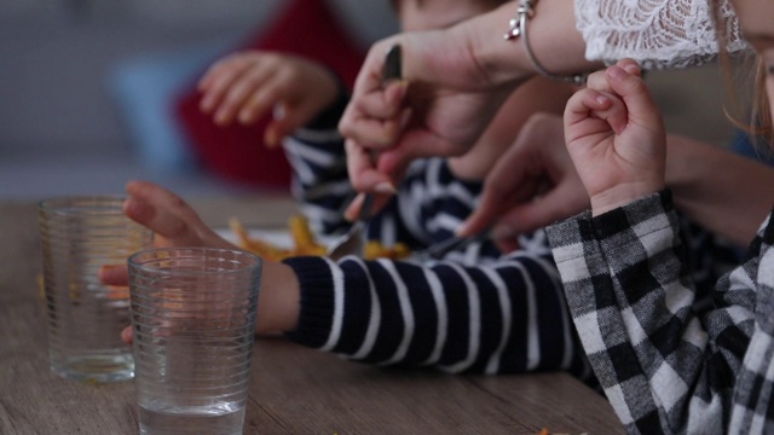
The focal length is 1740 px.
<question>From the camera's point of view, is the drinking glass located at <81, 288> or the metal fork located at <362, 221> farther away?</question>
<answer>the metal fork</answer>
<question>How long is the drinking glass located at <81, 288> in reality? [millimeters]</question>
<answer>~114mm</answer>
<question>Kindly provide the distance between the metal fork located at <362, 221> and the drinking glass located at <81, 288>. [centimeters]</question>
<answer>~28.7cm</answer>
